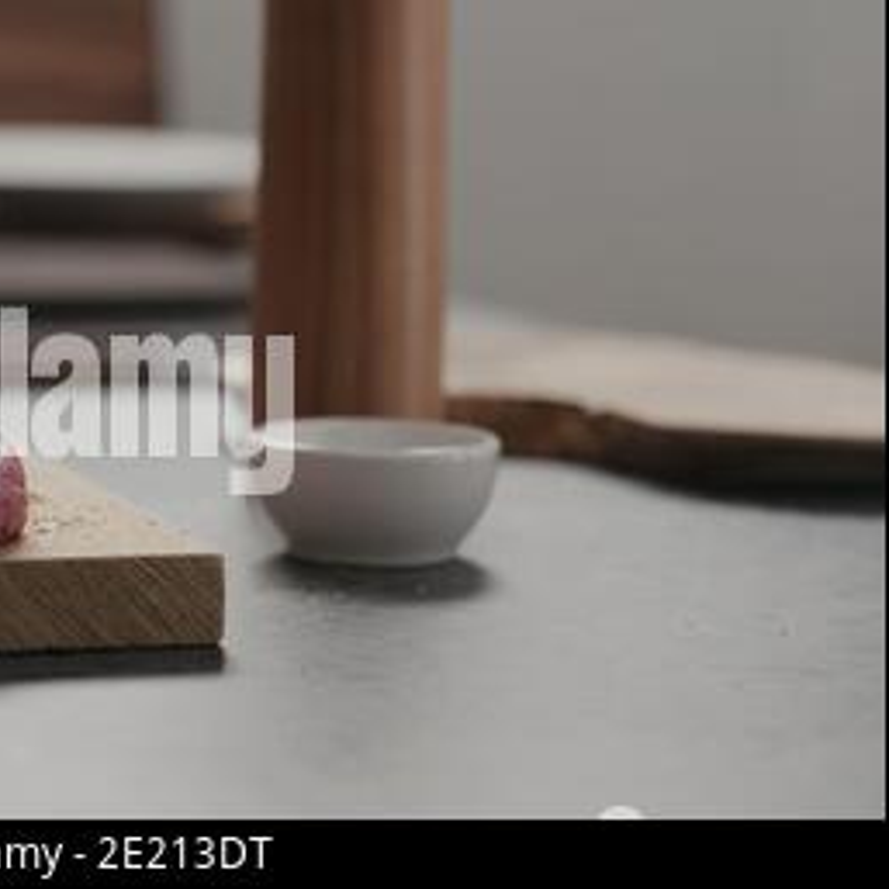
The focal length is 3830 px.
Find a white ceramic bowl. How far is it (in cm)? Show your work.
Location: (382, 489)
Endpoints: (264, 499), (492, 489)
Size in the image = √((492 − 264)² + (499 − 489)²) = 228 px
Real size ≈ 7.7 cm
Distance = focal length × real size / size in the image = 3830 × 7.7 / 228 = 129.3 cm
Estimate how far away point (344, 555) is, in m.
1.309
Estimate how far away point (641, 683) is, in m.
1.139
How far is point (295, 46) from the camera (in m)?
1.448
